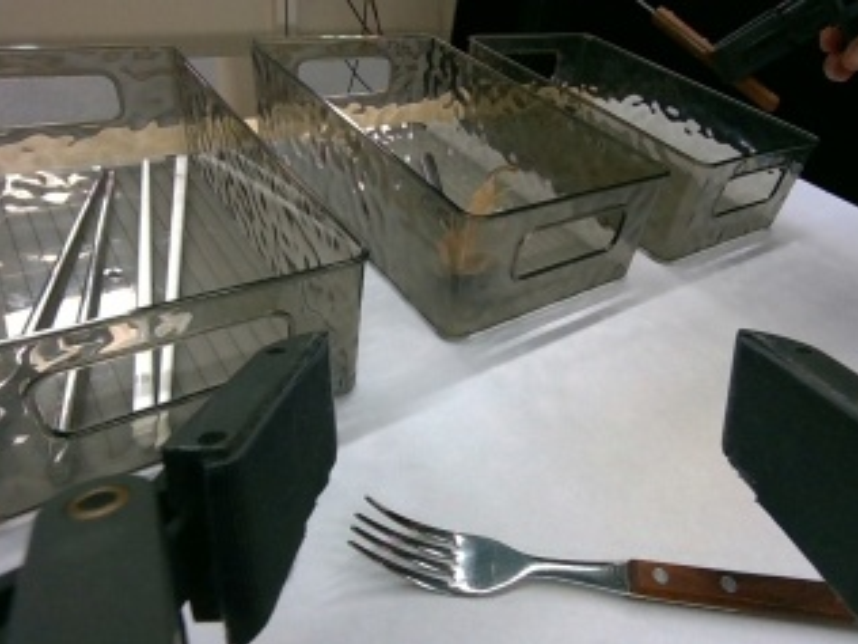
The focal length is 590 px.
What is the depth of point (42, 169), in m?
0.368
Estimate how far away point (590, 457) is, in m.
0.269
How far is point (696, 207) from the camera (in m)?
0.389
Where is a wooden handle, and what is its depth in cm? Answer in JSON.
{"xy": [688, 585], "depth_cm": 21.7}
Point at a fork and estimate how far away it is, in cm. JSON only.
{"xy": [454, 563], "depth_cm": 21.6}
